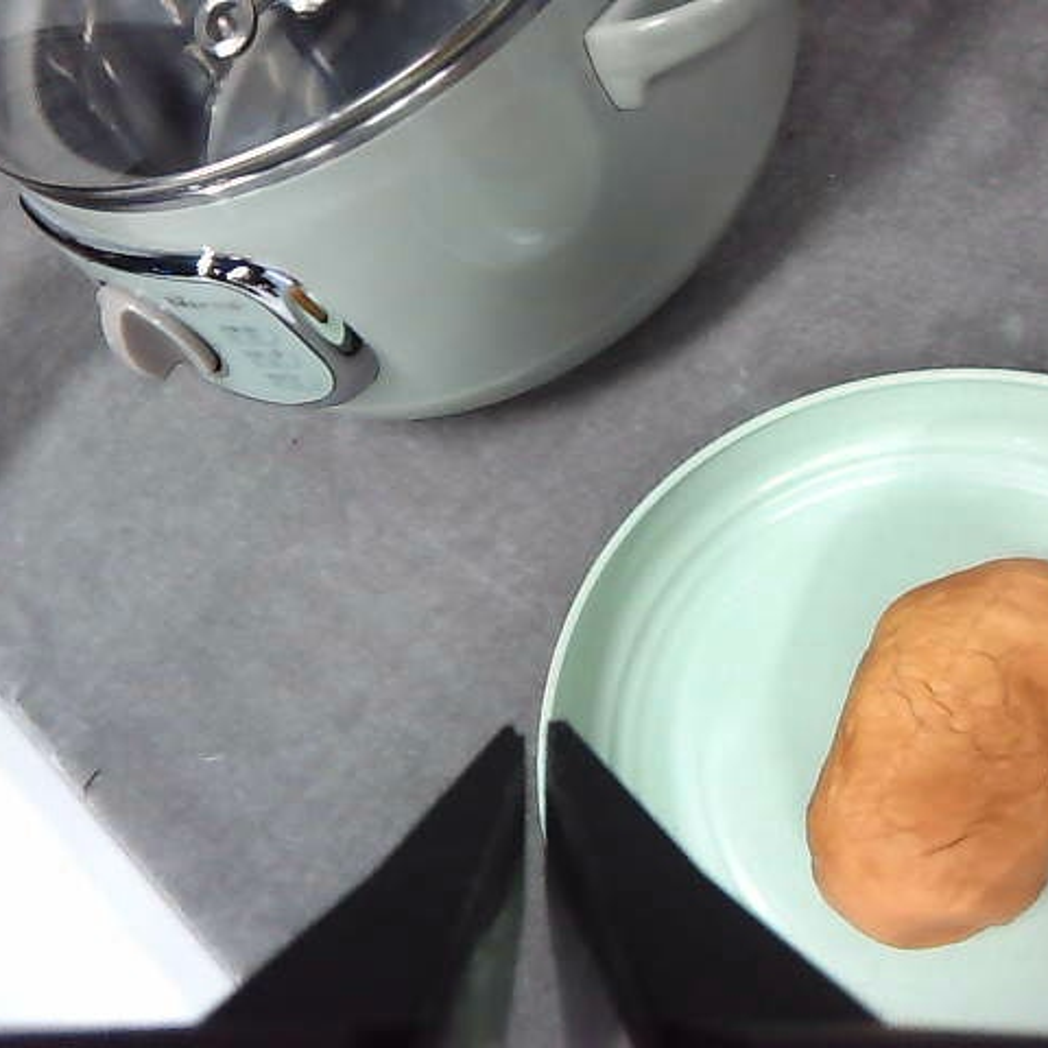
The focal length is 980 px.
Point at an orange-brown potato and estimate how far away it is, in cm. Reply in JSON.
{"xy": [970, 749], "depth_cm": 20.1}
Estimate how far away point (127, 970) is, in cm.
32.0
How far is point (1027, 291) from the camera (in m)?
0.291
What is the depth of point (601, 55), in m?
0.229
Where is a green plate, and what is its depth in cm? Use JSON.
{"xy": [732, 568], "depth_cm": 28.5}
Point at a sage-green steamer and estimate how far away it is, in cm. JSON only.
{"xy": [450, 243], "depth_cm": 25.4}
